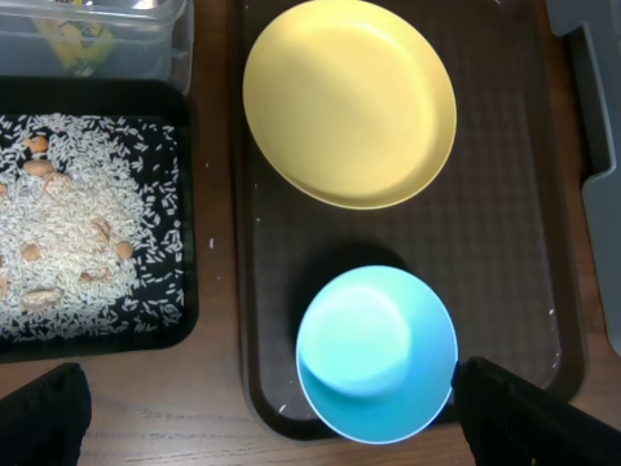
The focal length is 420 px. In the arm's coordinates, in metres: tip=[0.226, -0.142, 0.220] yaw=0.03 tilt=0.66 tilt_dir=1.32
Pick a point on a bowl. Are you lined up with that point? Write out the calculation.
Bowl: at (375, 338)
Spot straight below the gripper: (200, 330)
Gap right in the image: about 0.134 m
Gap up in the image: about -0.005 m
Image right, in the arm's axes = (cos(yaw), sin(yaw)) = (cos(0.03), sin(0.03)) = (1.000, 0.030)
Image up, in the arm's axes = (-sin(yaw), cos(yaw)) = (-0.030, 1.000)
Move = gap right * image right + gap up * image up = 0.134 * (1.000, 0.030) + (-0.005) * (-0.030, 1.000) = (0.134, -0.001) m
New position = tip + move = (0.226, -0.142) + (0.134, -0.001) = (0.360, -0.143) m
Distance to move = sqrt(0.134^2 + (-0.001)^2) = 0.134 m
Lined up (within 0.02 m)? 0.134 >= 0.02, so no
